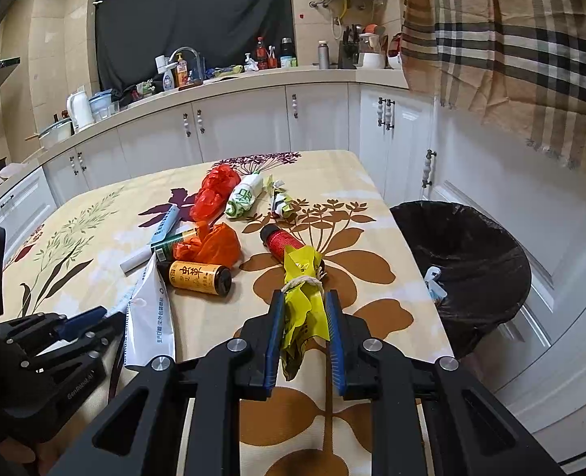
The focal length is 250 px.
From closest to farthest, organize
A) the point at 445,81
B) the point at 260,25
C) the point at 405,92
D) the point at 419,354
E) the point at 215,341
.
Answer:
the point at 419,354, the point at 215,341, the point at 445,81, the point at 405,92, the point at 260,25

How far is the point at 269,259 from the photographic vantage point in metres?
0.223

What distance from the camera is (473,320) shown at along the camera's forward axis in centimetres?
21.0

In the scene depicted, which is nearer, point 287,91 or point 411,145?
point 411,145

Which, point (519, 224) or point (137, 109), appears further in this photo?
point (137, 109)

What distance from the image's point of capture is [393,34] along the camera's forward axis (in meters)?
0.988

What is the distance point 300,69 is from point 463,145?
127.7cm

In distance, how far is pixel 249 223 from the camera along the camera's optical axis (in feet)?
0.895

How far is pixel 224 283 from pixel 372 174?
1.041 metres

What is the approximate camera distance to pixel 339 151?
0.433 m

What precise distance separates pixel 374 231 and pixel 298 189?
127mm

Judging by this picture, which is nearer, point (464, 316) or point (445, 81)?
point (464, 316)

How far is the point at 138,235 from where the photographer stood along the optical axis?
0.281 m

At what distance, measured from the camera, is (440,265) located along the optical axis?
41.6 cm

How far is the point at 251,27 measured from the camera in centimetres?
119.3

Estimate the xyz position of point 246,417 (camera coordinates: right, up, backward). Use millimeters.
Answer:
(-28, -103, -115)

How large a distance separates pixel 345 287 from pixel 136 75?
1.959 metres

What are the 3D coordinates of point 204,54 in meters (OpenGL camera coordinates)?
(-0.609, 1.218, -1.261)

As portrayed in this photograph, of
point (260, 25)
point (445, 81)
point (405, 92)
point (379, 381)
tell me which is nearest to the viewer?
point (379, 381)

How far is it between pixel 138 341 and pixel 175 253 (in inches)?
3.45

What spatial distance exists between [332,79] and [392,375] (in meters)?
1.186

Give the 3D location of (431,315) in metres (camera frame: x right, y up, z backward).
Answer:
(0.098, -0.056, -0.153)

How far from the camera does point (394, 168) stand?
863 millimetres
